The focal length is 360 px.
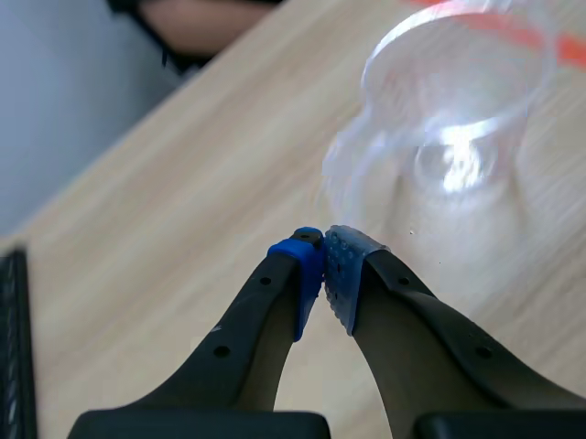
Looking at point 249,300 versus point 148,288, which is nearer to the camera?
point 249,300

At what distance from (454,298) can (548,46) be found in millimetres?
210

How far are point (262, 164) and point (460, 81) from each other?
0.176m

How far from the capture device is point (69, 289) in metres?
0.345

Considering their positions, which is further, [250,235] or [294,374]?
[250,235]

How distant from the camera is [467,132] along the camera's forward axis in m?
0.261

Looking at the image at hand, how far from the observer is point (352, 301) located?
0.351 ft

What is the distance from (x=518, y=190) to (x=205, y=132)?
28.9cm

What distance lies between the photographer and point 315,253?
0.115 m

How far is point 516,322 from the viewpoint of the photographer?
0.197m

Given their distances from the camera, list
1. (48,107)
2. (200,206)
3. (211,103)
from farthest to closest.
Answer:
(48,107) > (211,103) > (200,206)

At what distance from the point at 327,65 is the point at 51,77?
49.3 cm

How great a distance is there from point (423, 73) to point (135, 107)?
24.54 inches

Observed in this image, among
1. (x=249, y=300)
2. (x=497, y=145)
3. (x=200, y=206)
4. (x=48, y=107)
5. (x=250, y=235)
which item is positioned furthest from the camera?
(x=48, y=107)

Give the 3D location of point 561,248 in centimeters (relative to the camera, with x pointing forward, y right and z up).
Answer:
(20.5, 15.3, -1.2)

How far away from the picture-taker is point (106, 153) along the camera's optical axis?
42.8cm

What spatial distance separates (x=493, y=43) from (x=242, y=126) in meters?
0.230

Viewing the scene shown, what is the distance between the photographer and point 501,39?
11.27 inches

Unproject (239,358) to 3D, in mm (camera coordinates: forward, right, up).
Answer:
(65, -10, -24)

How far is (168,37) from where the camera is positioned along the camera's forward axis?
0.566 m

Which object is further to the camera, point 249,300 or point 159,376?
point 159,376

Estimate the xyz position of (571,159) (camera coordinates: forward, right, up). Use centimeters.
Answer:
(22.5, 17.5, 4.3)

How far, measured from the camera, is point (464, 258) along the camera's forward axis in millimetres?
223
